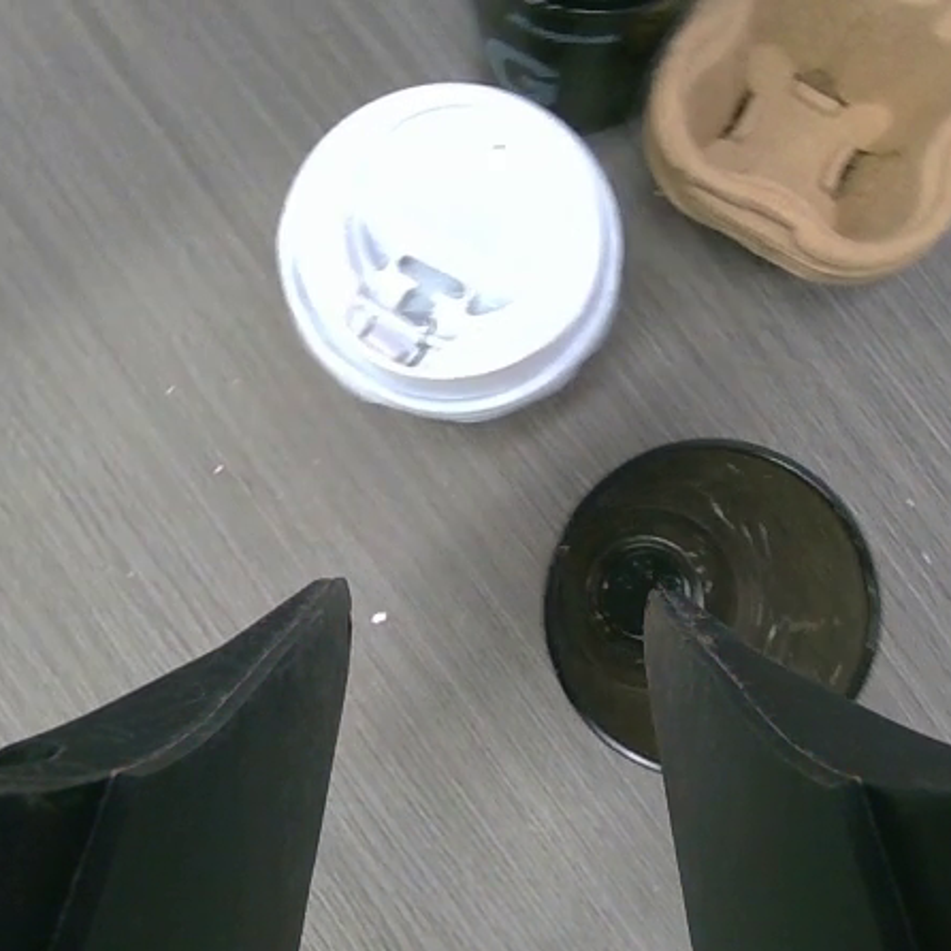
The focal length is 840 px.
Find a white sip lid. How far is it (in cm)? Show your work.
Pixel: (450, 233)
Edge pixels: (278, 252), (621, 252)
Span in the image = 621 − 278 = 343 px
True span ≈ 8.9 cm
Distance from the camera = focal length × true span / span in the image = 840 × 8.9 / 343 = 21.8 cm
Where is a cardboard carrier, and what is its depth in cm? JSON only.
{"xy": [819, 129], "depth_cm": 30.0}
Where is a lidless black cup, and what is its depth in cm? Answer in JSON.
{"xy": [583, 54], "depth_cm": 25.3}
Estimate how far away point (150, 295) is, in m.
0.310
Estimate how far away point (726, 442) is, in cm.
21.8
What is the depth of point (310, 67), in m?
0.317
